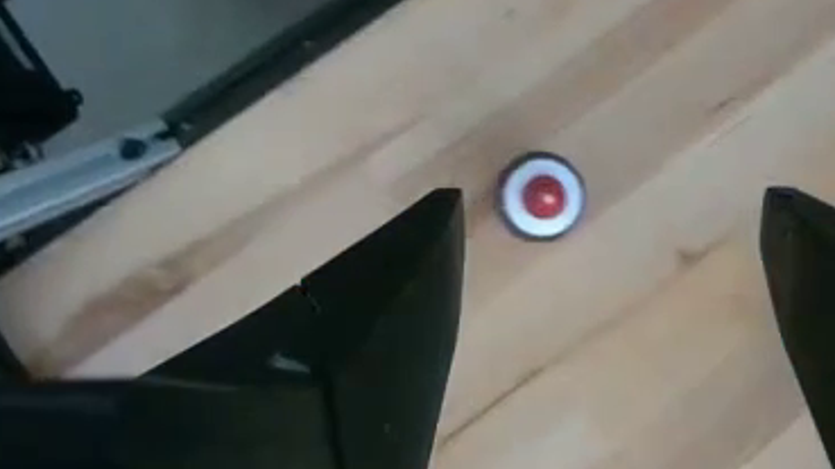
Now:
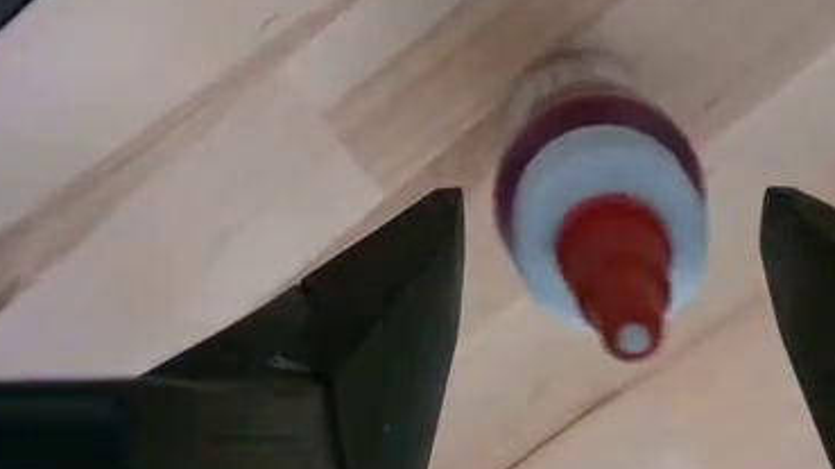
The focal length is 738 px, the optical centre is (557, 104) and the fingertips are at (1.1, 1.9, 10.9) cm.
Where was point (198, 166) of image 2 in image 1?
[311, 212]
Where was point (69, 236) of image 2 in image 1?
[229, 250]
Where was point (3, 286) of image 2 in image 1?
[183, 278]
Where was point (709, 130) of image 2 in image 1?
[599, 209]
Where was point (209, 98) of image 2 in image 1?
[324, 173]
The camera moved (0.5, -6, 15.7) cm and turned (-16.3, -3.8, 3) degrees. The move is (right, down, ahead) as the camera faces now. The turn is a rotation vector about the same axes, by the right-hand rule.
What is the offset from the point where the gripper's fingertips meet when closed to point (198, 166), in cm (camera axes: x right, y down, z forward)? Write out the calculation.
Match in image 1: (311, 212)
Lens distortion: small
Without the rotation = (311, 212) rotated by (16.3, 3.8, -3) degrees = (366, 12)
Parallax in x = 366 - 198 = 168 px
Pixels from centre = 366 - 557 = -191 px
Depth = (focal length * move right - pixels from centre * move ahead) / parallax = (738 * 0.5 - (-191) * 15.7) / 168 = (369 - (-2998.7)) / 168 = 3367.7 / 168 = 20.0 cm
Right of the camera = (x - centre x) * depth / focal length = (198 - 557) * 20.0 / 738 = -9.7 cm
Down from the camera = (y - centre y) * depth / focal length = (166 - 104) * 20.0 / 738 = 1.7 cm
Offset = (right, down, depth) - fingertips = (-9.7, 1.7, 20.0) - (1.1, 1.9, 10.9) = (-10.8, -0.2, 9.1) cm
Would closing now pinch that exact spot? no
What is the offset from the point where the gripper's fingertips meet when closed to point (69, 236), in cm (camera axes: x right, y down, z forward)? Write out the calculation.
Match in image 1: (229, 250)
Lens distortion: small
Without the rotation = (229, 250) rotated by (16.3, 3.8, -3) degrees = (294, 52)
Parallax in x = 294 - 69 = 225 px
Pixels from centre = 294 - 557 = -263 px
Depth = (focal length * move right - pixels from centre * move ahead) / parallax = (738 * 0.5 - (-263) * 15.7) / 225 = (369 - (-4129.1)) / 225 = 4498.1 / 225 = 20.0 cm
Right of the camera ~ -13.4 cm
Down from the camera ~ 3.6 cm
Offset = (right, down, depth) - fingertips = (-13.4, 3.6, 20.0) - (1.1, 1.9, 10.9) = (-14.5, 1.7, 9.1) cm
Would closing now pinch that exact spot? no
